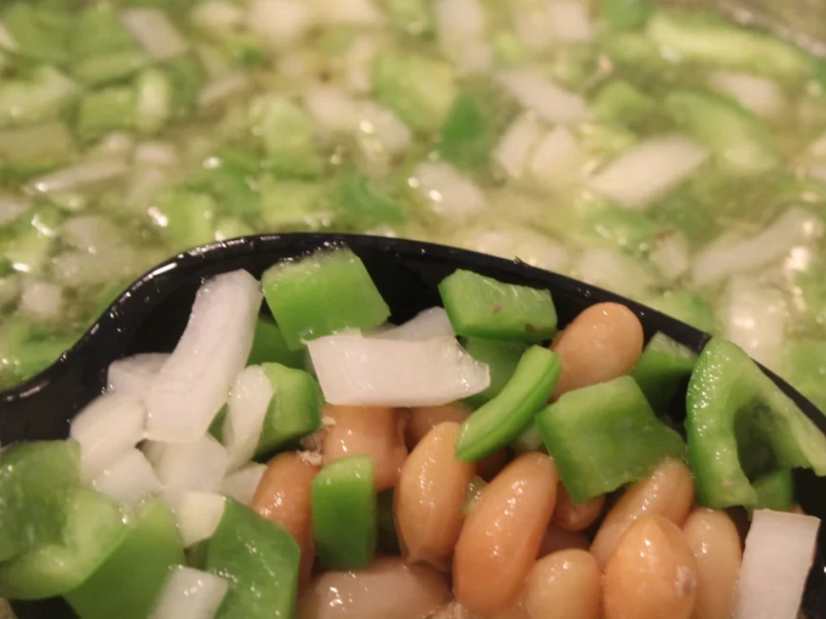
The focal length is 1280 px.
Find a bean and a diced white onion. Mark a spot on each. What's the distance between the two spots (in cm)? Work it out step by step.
Bean: pixel (433, 498), depth: about 12.1 cm
Diced white onion: pixel (395, 371), depth: about 13.0 cm
Difference across the image: about 1.2 cm
Depth difference = 13.0 - 12.1 = 0.9 cm
Straight-line distance = sqrt(difference across the image^2 + depth difference^2) = sqrt(1.2^2 + 0.9^2) = 1.5 cm
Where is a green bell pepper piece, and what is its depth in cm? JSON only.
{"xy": [718, 419], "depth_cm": 12.6}
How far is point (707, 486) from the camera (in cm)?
12.6
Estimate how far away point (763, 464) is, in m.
0.136
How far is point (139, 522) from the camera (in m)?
0.119
